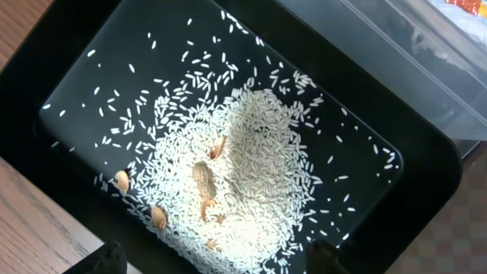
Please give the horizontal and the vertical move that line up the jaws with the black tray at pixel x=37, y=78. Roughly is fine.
Approximately 125 mm to the left and 35 mm up.

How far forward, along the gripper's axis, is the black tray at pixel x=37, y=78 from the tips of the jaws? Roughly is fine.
Approximately 133 mm.

